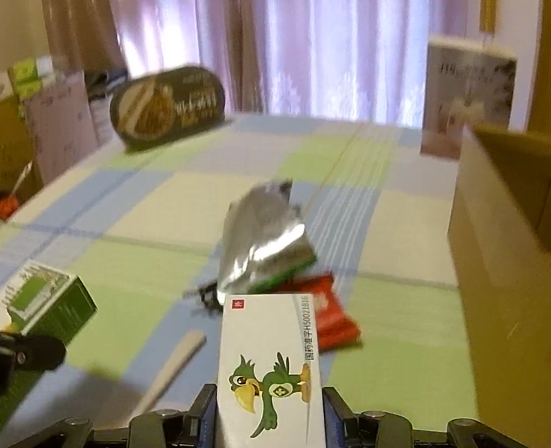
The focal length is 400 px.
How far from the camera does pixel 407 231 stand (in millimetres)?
431

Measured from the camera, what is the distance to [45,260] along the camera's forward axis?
1.382 ft

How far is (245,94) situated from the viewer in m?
1.60

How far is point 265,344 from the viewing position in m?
0.14

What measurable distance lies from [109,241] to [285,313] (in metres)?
0.35

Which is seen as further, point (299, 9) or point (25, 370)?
point (299, 9)

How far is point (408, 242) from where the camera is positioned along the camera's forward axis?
415mm

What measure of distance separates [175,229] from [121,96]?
0.32 meters

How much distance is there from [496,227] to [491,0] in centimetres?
93.2

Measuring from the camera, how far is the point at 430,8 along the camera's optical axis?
126.6 centimetres

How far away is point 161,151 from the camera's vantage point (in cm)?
66.7

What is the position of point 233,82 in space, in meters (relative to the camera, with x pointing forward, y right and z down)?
(1.589, -0.161, -0.572)

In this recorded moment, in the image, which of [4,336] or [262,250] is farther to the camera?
[262,250]

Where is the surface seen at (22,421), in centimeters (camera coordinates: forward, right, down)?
(23.8, -19.0, 13.8)

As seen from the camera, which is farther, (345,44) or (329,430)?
(345,44)

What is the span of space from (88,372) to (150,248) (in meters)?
0.17

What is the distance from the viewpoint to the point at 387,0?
1.31m

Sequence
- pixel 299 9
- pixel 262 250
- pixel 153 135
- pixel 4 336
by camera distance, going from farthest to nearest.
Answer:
pixel 299 9
pixel 153 135
pixel 262 250
pixel 4 336

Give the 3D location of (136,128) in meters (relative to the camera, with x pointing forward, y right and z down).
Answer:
(0.657, -0.230, -0.167)

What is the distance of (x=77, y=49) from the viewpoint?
174.0 centimetres

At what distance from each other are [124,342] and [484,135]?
36.9 cm

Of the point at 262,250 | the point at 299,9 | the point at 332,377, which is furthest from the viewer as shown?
the point at 299,9

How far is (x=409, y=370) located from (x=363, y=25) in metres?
1.42
